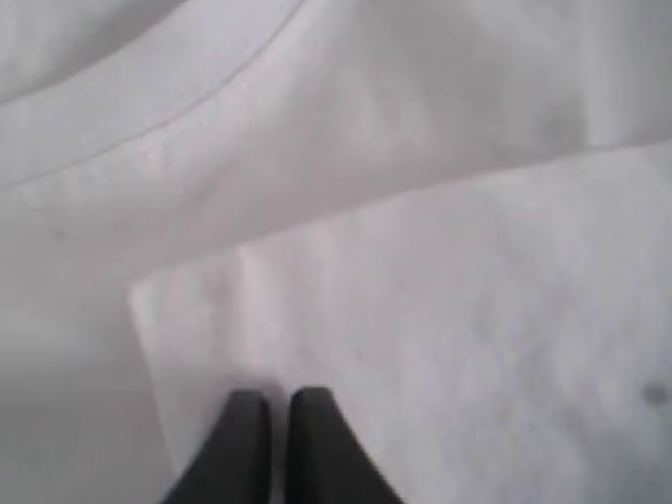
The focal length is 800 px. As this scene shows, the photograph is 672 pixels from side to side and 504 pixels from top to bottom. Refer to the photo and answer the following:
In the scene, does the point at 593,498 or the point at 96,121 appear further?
the point at 96,121

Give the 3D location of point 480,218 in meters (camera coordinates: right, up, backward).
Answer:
(0.025, 0.006, -0.141)

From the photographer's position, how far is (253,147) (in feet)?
0.511

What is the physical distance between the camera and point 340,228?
0.145 metres

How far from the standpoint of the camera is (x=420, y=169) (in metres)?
0.148

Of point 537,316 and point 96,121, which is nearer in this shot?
point 537,316

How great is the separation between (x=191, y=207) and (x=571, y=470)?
0.270 feet

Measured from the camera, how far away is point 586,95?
0.475ft

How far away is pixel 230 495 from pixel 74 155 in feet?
0.326

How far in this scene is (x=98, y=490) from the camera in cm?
14.8

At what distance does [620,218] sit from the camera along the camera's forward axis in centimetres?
13.6

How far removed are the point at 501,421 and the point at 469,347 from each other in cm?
1.3

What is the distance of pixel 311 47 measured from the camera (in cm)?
15.7

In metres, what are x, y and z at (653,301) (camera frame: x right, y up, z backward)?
(0.050, -0.008, -0.132)

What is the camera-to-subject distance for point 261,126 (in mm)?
156

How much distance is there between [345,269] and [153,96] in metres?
0.055

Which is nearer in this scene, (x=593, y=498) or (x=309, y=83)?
(x=593, y=498)

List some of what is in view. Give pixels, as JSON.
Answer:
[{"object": "collar band", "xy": [91, 104]}]
